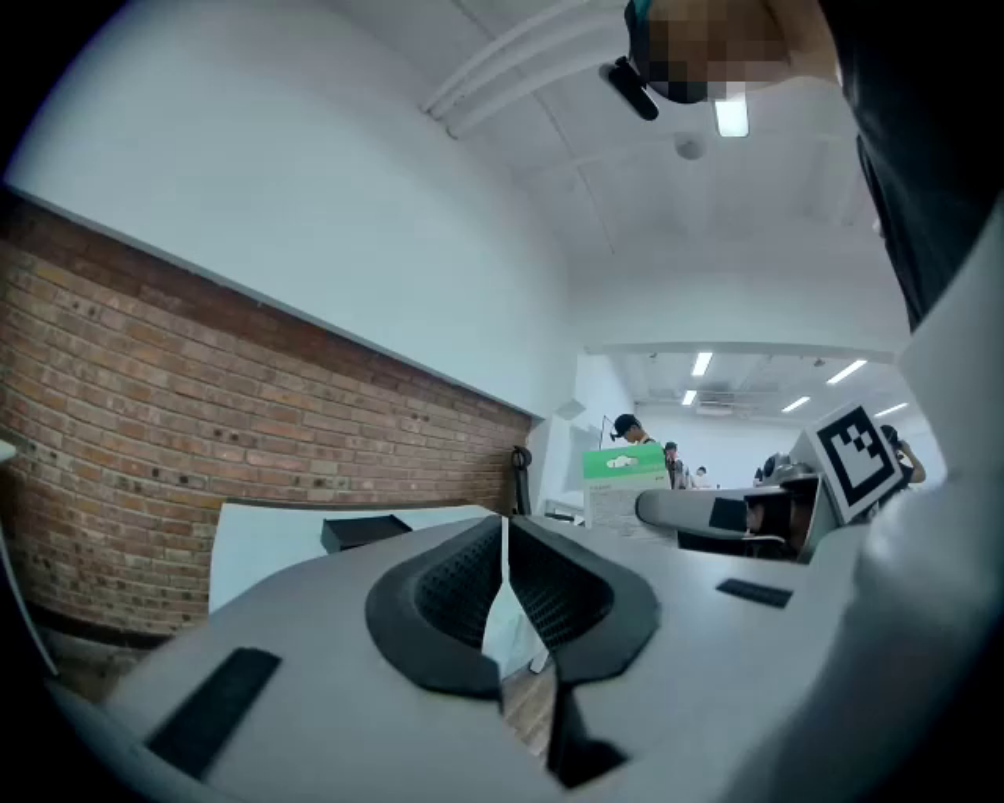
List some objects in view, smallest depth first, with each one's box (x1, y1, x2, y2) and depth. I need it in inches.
green and white box: [584, 444, 675, 541]; 7.1 in
black box: [322, 514, 413, 554]; 19.6 in

